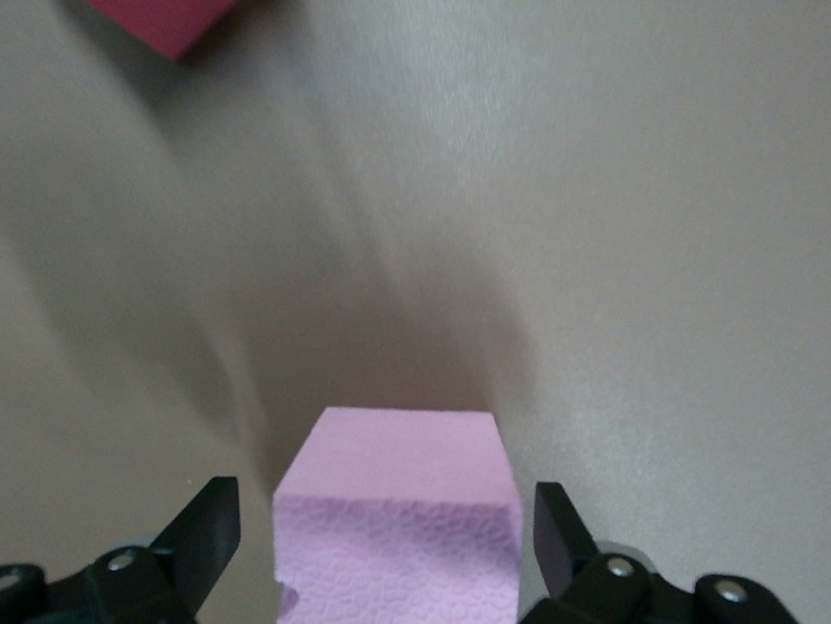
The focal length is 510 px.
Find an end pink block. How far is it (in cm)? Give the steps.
Pixel: (399, 507)
Endpoints: (274, 516), (521, 516)
Apparent span = 521 - 274 = 247 px
True span ≈ 6.0 cm
Depth = focal length * true span / apparent span = 510 * 6.0 / 247 = 12.4 cm
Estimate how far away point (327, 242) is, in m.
0.174
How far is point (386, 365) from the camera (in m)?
0.180
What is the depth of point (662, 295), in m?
0.173
